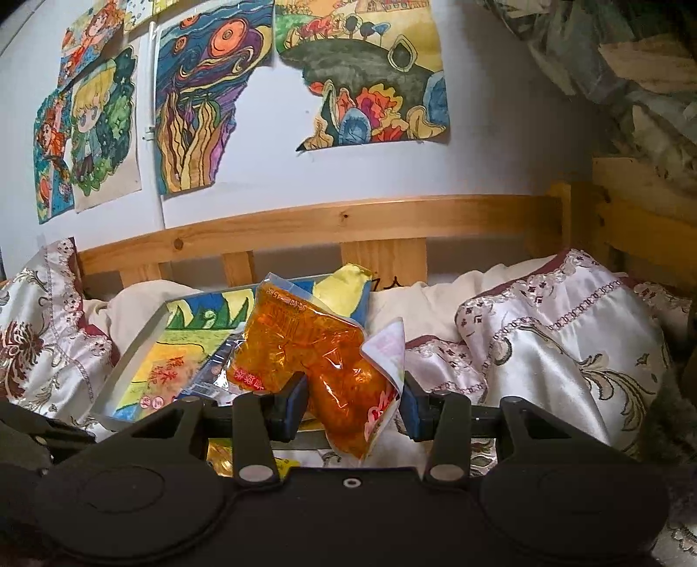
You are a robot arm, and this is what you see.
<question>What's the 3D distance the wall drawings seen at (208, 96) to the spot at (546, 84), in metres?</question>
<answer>approx. 0.573 m</answer>
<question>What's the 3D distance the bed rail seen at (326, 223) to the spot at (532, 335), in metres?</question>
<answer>approx. 0.311 m</answer>
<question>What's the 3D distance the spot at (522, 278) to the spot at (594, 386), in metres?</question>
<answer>approx. 0.146 m</answer>
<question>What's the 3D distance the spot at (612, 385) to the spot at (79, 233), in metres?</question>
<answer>approx. 0.987 m</answer>
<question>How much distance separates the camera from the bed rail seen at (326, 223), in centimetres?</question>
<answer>approx. 44.1 cm</answer>
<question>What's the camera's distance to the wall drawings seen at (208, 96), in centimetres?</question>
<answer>approx. 45.4 cm</answer>
